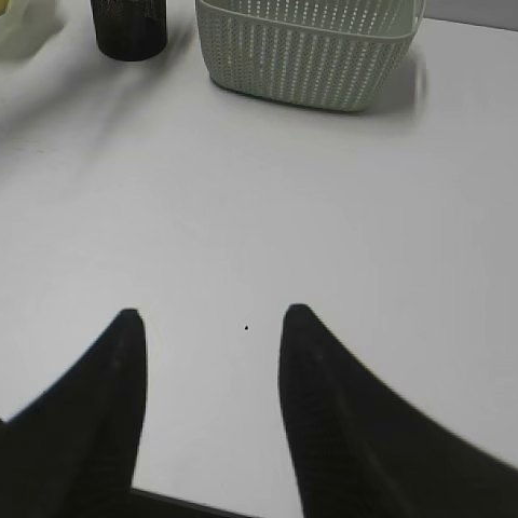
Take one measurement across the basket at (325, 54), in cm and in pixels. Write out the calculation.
Actual span ≈ 18.0 cm
Edges: (203, 55), (404, 55)
Span in the image = 404 − 203 = 201 px
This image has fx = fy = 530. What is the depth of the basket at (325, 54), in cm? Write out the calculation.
Depth = focal length × actual span ÷ span in the image = 530 × 18.0 ÷ 201 = 47.5 cm
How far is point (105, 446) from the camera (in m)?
0.078
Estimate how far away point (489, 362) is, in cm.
35.6
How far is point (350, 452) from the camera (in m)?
0.072
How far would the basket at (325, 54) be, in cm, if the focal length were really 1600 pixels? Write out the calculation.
Depth = focal length × actual span ÷ span in the image = 1600 × 18.0 ÷ 201 = 143.3 cm
